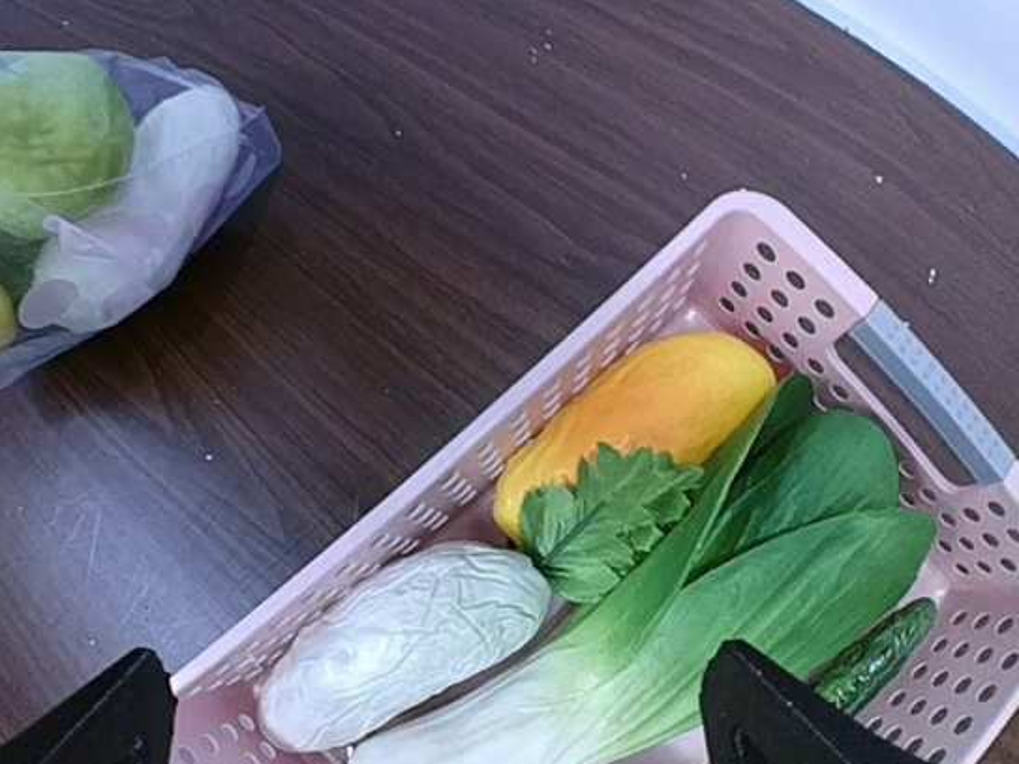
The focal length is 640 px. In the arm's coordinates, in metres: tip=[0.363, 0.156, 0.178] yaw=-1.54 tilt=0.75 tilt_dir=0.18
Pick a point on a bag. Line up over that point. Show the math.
Bag: pixel (12, 198)
Where the gripper would land: (484, 628)
Gap right in the picture ≈ -0.148 m
Gap up in the picture ≈ 0.134 m
Picture right, in the arm's axes = (cos(yaw), sin(yaw)) = (cos(-1.54), sin(-1.54)) = (0.031, -1.000)
Picture up, in the arm's axes = (-sin(yaw), cos(yaw)) = (1.000, 0.031)
Move = gap right * picture right + gap up * picture up = -0.148 * (0.031, -1.000) + 0.134 * (1.000, 0.031) = (0.129, 0.152) m
Target = tip + move = (0.363, 0.156) + (0.129, 0.152) = (0.492, 0.308) m
Distance to move = sqrt(0.129^2 + 0.152^2) = 0.199 m
Lined up before the move (within 0.02 m)? 0.199 >= 0.02, so no
